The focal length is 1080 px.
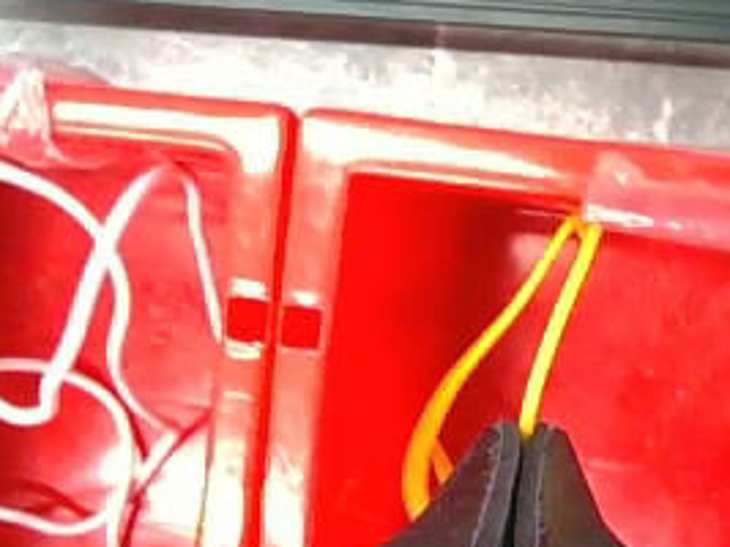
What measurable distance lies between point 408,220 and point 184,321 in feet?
0.286

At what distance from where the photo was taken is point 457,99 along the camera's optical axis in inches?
9.74

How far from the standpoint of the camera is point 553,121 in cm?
24.0

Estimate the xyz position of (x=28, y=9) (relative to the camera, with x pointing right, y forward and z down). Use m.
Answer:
(-0.080, 0.281, -0.063)

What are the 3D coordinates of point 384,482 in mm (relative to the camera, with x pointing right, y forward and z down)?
(4, 198, 38)

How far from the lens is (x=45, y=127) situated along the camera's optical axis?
189 millimetres

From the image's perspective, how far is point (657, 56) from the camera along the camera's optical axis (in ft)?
0.762

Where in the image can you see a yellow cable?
[550, 313]

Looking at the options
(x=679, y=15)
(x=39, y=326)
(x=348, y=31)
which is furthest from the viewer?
(x=39, y=326)

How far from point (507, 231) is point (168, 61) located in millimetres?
92

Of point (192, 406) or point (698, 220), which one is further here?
point (192, 406)

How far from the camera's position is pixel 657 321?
23.0 cm

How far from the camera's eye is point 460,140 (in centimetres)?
16.8

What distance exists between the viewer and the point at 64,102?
18.9cm

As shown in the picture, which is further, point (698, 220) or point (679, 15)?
point (679, 15)

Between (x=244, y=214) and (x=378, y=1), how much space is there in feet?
0.246

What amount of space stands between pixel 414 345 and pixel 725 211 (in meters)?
0.075

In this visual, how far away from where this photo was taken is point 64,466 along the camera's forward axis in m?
0.276
